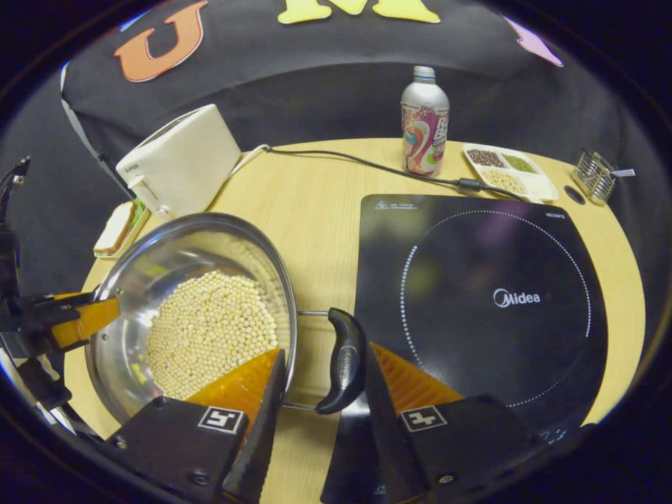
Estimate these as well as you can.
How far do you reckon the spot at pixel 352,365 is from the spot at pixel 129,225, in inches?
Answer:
19.1 in
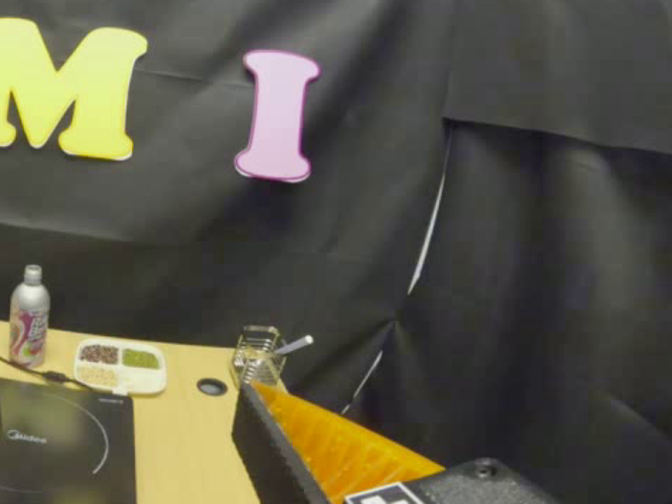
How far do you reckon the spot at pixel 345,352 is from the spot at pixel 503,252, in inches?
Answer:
18.7 in
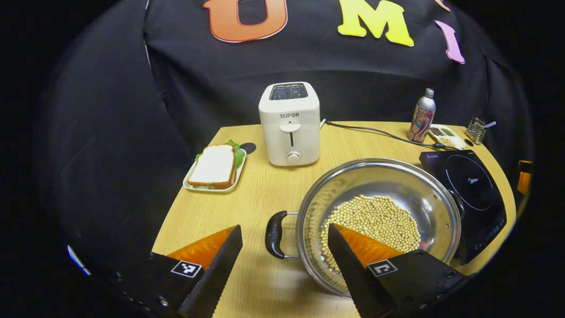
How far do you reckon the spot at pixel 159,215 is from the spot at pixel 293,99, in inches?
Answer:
27.0 in
